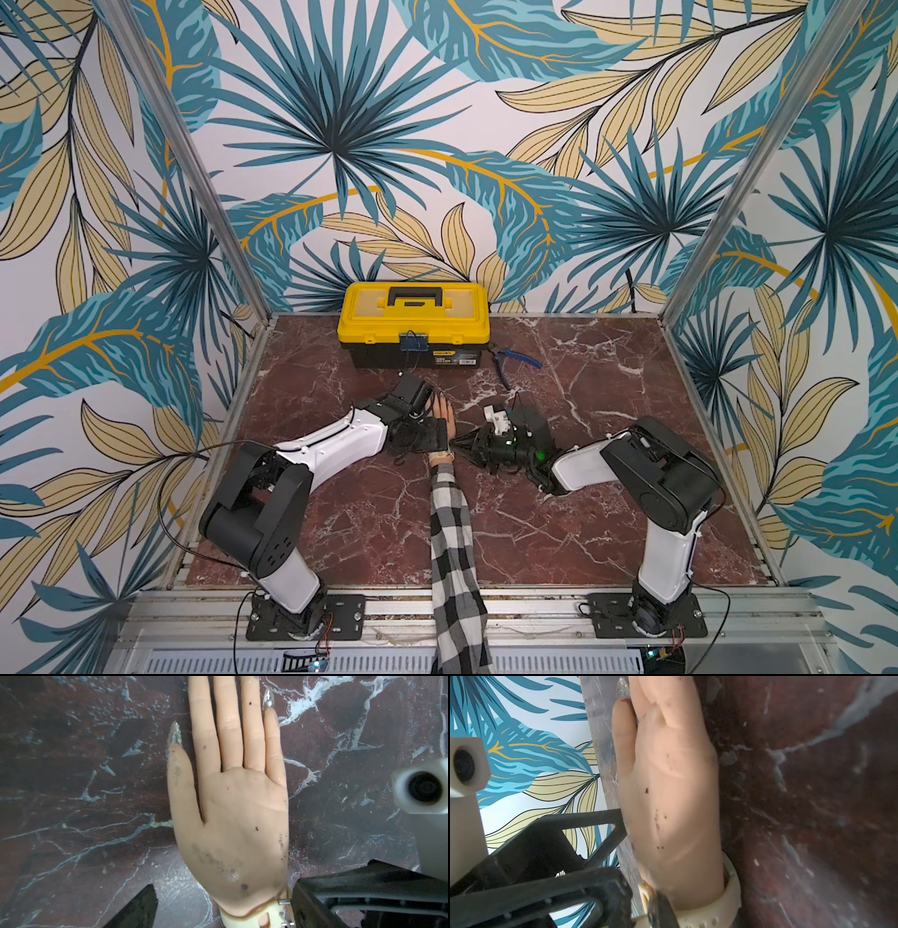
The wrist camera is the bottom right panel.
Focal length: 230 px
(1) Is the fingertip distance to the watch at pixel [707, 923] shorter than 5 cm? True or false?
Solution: True.
